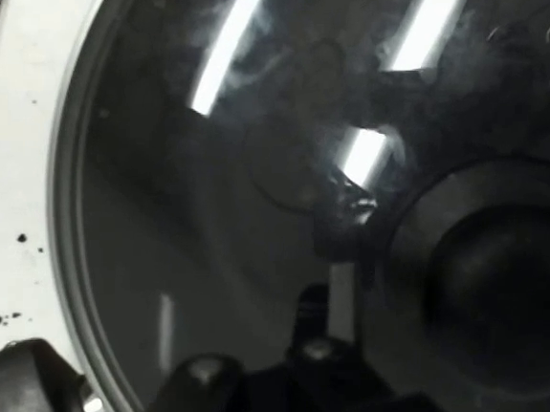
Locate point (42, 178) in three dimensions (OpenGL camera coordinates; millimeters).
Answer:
(-110, 13, -353)

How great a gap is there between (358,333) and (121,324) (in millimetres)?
88

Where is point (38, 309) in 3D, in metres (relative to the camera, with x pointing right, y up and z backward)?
(-0.116, -0.052, -0.365)

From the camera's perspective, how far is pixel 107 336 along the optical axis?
0.199 metres

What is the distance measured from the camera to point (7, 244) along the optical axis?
0.362 m

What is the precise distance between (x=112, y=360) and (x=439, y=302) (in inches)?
3.76

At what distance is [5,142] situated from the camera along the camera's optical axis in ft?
1.154

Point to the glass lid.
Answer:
[284, 166]

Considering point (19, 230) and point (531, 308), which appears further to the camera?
point (19, 230)

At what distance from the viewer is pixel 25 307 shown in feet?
1.199

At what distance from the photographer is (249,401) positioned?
0.113 m

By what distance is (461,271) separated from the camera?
0.152 meters

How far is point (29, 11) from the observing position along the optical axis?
33.8cm

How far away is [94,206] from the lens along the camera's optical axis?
0.197 meters

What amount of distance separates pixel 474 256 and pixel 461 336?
19 mm

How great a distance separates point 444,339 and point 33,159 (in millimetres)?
254
